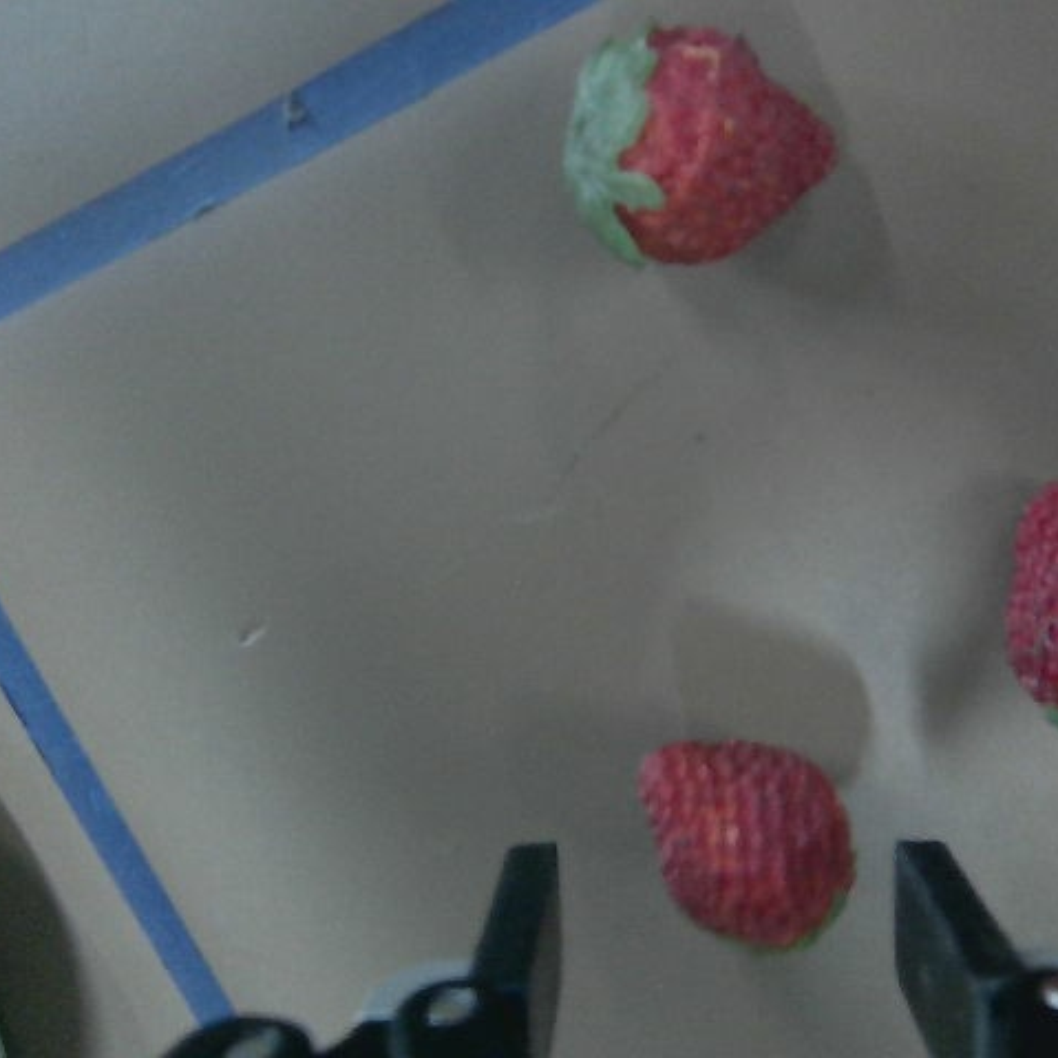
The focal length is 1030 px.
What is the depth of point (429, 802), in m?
0.192
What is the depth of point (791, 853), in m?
0.163
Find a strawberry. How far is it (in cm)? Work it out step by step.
Pixel: (692, 151)
Endpoints: (593, 58), (761, 231)
Span in pixels = sqrt((761 - 593)^2 + (231 - 58)^2) = 241 px
True span ≈ 3.1 cm
Distance = focal length * true span / span in pixels = 1030 * 3.1 / 241 = 13.2 cm
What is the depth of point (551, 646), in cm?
18.0
